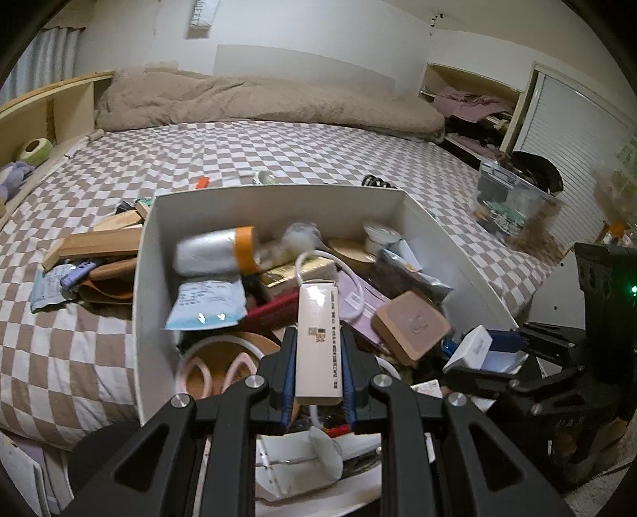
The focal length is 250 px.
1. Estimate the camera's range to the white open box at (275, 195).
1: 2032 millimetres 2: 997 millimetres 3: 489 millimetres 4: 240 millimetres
4
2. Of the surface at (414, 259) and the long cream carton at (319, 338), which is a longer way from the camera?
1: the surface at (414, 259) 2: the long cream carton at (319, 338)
1
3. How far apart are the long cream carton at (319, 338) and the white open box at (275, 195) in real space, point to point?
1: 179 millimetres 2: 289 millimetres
1
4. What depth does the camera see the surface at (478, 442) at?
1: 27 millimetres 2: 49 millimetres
2
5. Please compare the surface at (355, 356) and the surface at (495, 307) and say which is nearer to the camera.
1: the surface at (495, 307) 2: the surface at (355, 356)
2
